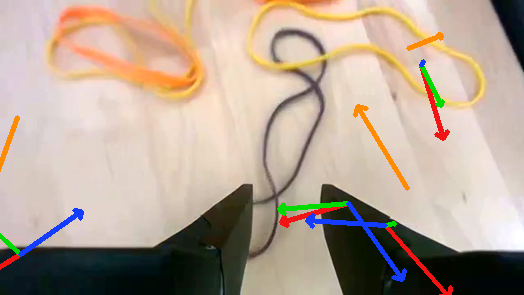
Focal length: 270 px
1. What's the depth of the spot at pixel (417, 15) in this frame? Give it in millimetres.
166 millimeters
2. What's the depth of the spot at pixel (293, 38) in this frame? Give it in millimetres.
156 millimeters
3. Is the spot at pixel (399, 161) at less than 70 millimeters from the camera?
Nope
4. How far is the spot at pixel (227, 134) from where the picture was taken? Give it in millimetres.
143 millimeters
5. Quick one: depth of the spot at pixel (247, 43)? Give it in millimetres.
153 millimeters
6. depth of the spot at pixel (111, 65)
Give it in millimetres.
145 millimeters
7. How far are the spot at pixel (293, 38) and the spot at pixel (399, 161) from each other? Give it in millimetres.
93 millimeters
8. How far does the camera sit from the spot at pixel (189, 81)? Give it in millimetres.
145 millimeters
